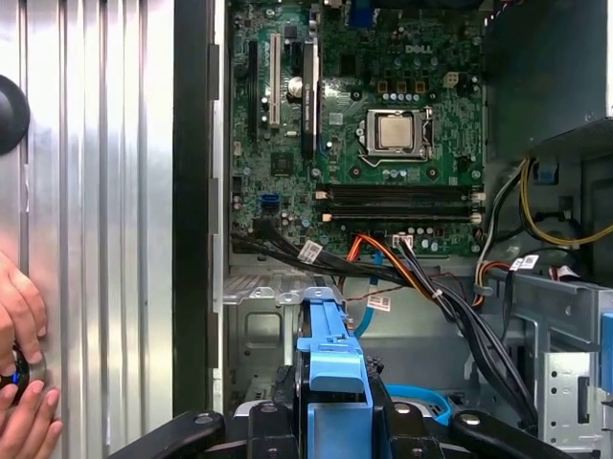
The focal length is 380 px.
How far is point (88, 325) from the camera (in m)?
0.380
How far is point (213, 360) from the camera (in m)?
0.213
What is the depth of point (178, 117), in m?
0.208
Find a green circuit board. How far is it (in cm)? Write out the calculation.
Location: (395, 64)
Endpoints: (232, 125), (483, 133)
Apparent span = sqrt((483 - 232)^2 + (133 - 125)^2) = 251 px
True span: about 24.4 cm
Depth = focal length * true span / apparent span = 380 * 24.4 / 251 = 36.9 cm
